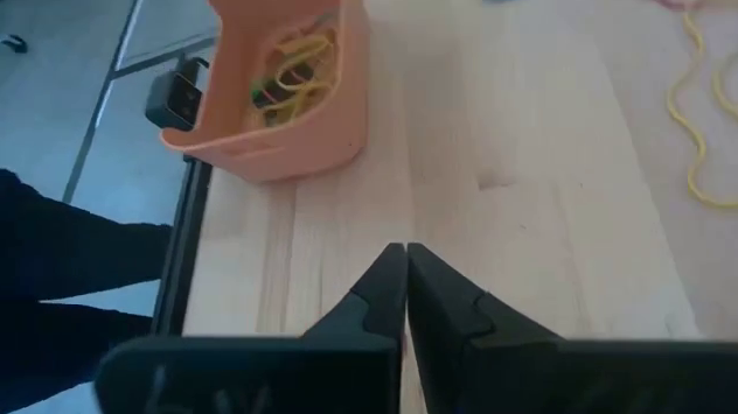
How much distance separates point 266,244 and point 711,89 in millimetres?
310

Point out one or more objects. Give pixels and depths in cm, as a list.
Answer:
- bin (289, 91): 31.9 cm

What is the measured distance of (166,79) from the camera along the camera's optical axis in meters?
0.334

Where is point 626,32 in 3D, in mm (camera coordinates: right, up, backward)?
(179, 122, -263)

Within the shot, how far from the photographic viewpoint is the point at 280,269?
0.922 feet

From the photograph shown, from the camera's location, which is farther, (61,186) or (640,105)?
(61,186)

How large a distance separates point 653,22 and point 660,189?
12.7 cm

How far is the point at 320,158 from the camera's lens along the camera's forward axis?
274mm

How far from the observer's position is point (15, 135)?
2265 mm

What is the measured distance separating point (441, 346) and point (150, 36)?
8.708 feet

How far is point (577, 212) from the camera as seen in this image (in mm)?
226

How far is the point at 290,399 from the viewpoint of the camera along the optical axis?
0.036 m

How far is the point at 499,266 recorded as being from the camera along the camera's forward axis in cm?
22.9

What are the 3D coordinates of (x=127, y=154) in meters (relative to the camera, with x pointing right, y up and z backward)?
(-1.138, 0.248, -1.784)

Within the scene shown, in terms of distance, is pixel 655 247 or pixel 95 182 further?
pixel 95 182

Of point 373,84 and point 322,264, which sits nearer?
point 322,264

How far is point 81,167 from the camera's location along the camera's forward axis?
1891 mm
